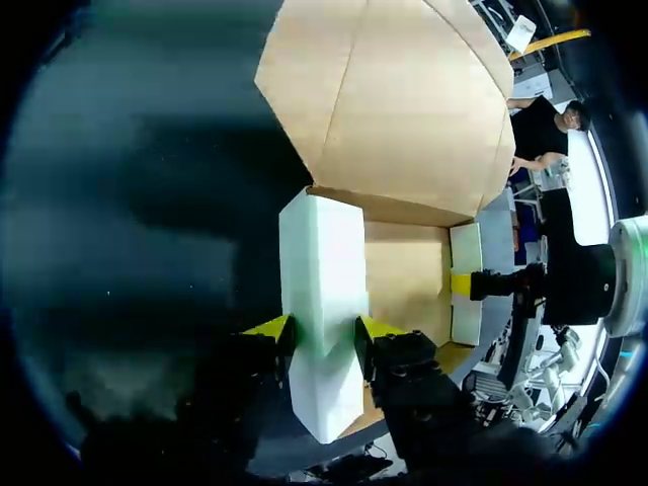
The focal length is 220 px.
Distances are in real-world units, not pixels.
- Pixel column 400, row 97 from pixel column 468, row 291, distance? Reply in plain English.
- Measured point to point, pixel column 400, row 97 and pixel column 468, row 291 are 18.7 cm apart.
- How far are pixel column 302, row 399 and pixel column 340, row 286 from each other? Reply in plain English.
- As the crow flies, pixel column 302, row 399 to pixel column 340, row 286 is 7.5 cm.
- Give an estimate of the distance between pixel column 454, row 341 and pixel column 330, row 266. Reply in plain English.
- Measured in 3D, the distance from pixel column 454, row 341 to pixel column 330, row 266 is 20.0 cm.
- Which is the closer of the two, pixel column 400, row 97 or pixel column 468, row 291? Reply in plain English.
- In the depth comparison of pixel column 400, row 97 and pixel column 468, row 291, the closer one is pixel column 400, row 97.
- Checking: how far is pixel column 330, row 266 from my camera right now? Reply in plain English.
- In camera coordinates, pixel column 330, row 266 has a depth of 10.0 cm.
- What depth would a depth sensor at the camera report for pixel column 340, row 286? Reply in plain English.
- From where the picture was taken, pixel column 340, row 286 is about 10.3 cm away.
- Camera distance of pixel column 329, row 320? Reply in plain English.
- Measured from the camera, pixel column 329, row 320 is 9.8 cm away.
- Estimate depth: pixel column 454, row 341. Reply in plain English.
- From the viewpoint of this photo, pixel column 454, row 341 is 19.1 cm away.
